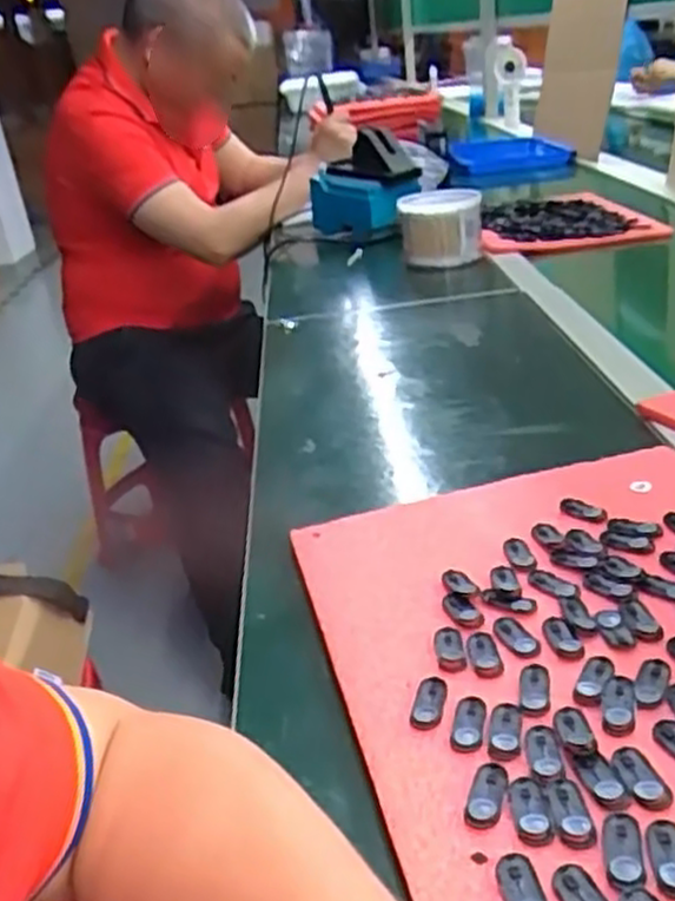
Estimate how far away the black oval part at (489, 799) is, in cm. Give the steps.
Edge pixels: (495, 762), (477, 828)
Actual size ≈ 2.7 cm
Size in the image = √((495 - 477)² + (828 - 762)²) = 68 px
Focal length ≈ 860 px
Depth = focal length × actual size / size in the image = 860 × 2.7 / 68 = 34.1 cm
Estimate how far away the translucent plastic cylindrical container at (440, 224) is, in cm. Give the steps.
Edge pixels: (397, 219), (481, 219)
Actual size ≈ 11.3 cm
Size in the image = 481 - 397 = 84 px
Depth = focal length × actual size / size in the image = 860 × 11.3 / 84 = 115.7 cm
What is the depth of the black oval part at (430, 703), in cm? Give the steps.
Edge pixels: (434, 676), (422, 730)
Actual size ≈ 2.5 cm
Size in the image = √((434 - 422)² + (730 - 676)²) = 55 px
Depth = focal length × actual size / size in the image = 860 × 2.5 / 55 = 39.1 cm
